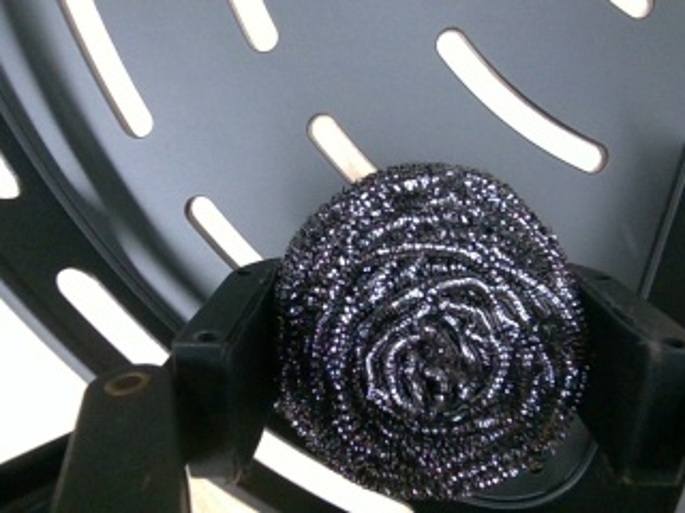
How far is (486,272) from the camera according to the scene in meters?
0.07

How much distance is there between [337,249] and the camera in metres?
0.07

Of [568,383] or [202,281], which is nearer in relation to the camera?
[568,383]

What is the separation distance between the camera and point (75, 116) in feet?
0.42

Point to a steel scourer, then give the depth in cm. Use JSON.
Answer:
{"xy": [431, 343], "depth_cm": 7.1}

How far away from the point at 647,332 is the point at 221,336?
0.06 meters

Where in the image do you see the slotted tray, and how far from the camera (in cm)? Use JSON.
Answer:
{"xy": [367, 97], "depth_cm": 12.4}

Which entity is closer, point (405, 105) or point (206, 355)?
point (206, 355)

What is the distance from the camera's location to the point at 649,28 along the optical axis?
11.8cm

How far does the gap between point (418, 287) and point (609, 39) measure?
9.8 centimetres

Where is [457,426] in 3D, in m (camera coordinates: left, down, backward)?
(-0.019, 0.028, -0.074)

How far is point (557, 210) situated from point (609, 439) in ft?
0.24

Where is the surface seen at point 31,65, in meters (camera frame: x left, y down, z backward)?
(0.081, -0.050, -0.125)

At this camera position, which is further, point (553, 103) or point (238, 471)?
point (553, 103)

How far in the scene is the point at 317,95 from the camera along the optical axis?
12.5 cm

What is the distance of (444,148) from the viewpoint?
12.6 cm

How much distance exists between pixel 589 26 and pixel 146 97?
0.12 meters

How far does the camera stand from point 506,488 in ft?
0.47

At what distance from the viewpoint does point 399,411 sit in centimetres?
7.4
